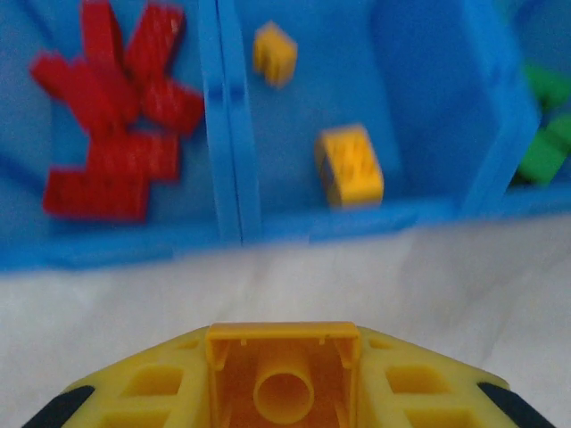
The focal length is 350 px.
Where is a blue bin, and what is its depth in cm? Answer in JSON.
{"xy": [419, 70], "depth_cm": 25.4}
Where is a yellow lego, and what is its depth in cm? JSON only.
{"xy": [345, 160], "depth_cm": 24.7}
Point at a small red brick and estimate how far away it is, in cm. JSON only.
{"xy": [171, 104], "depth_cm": 26.4}
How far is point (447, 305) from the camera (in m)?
0.268
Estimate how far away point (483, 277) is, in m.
0.276
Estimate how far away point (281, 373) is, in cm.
7.4
